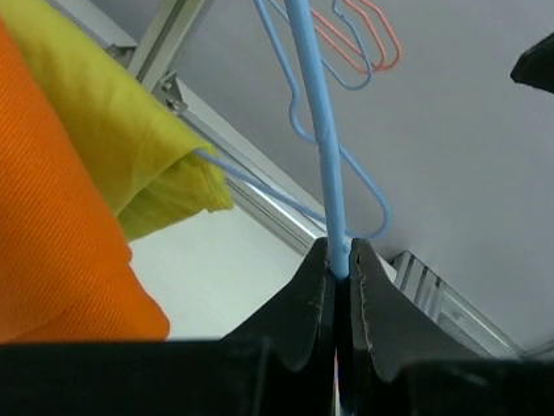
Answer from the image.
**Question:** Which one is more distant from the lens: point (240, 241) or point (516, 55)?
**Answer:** point (240, 241)

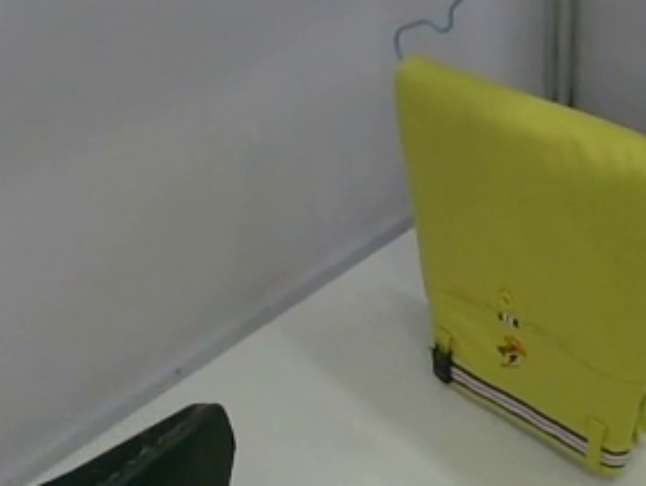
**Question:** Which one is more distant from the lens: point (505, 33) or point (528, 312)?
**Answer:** point (505, 33)

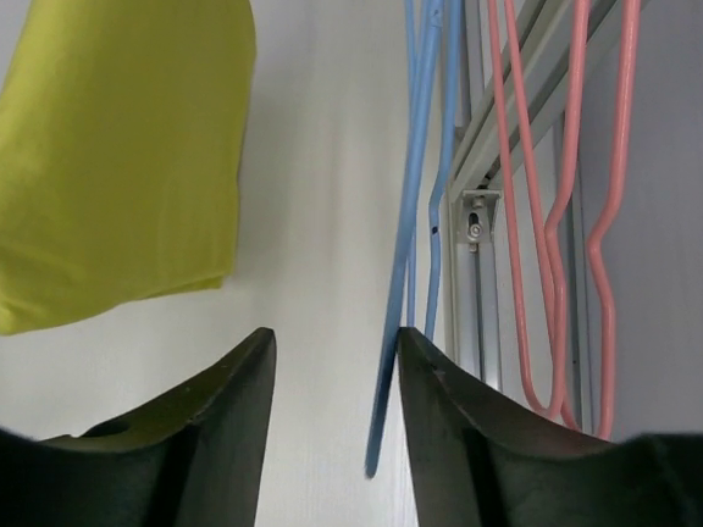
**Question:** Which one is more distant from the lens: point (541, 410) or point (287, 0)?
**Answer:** point (287, 0)

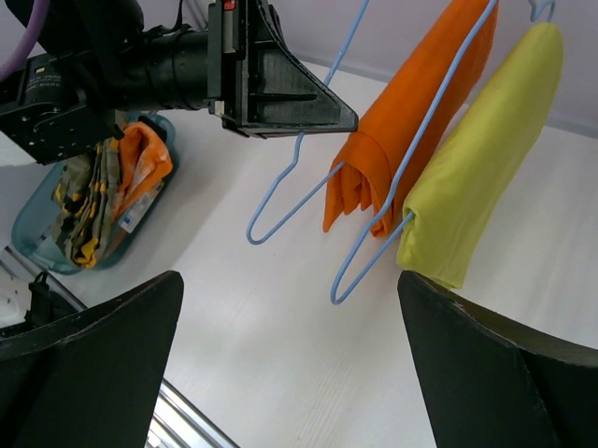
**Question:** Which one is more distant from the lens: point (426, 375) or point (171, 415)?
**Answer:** point (171, 415)

